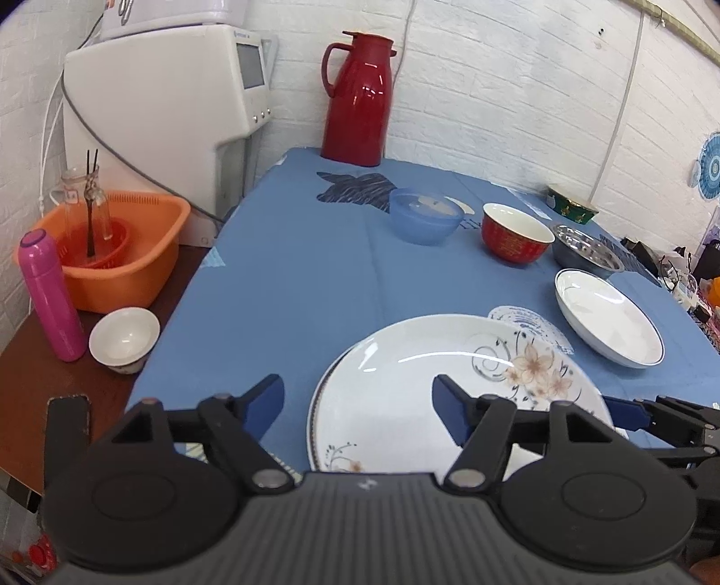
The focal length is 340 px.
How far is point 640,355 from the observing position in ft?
1.007

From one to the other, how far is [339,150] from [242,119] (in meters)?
0.228

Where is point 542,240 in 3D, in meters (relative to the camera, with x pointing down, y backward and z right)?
(-0.082, -0.423, 0.240)

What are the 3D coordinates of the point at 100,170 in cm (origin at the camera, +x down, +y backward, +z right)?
(-26.8, -49.1, -56.8)

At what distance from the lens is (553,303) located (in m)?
0.374

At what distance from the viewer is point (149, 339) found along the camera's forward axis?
1.265ft

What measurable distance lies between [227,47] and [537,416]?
2.060ft

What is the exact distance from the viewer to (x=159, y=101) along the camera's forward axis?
0.439 m

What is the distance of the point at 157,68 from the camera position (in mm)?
397

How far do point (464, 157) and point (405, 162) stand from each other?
0.521ft

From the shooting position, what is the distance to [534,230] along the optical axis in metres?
0.445

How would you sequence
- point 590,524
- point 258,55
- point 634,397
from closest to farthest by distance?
1. point 590,524
2. point 634,397
3. point 258,55

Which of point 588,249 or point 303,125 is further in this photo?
point 303,125

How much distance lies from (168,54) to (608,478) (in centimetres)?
70.2

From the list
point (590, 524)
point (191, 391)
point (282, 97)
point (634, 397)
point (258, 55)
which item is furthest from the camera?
point (282, 97)

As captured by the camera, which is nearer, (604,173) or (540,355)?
(540,355)

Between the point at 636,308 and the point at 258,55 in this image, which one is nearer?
the point at 636,308

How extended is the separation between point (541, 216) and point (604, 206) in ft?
1.443

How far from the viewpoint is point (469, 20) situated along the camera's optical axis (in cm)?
56.8

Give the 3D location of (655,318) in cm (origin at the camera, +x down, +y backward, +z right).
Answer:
(3.4, -41.7, 48.1)

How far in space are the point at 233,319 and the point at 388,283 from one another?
154 millimetres

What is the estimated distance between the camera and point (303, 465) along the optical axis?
0.565ft

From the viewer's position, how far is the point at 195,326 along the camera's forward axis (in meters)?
0.236
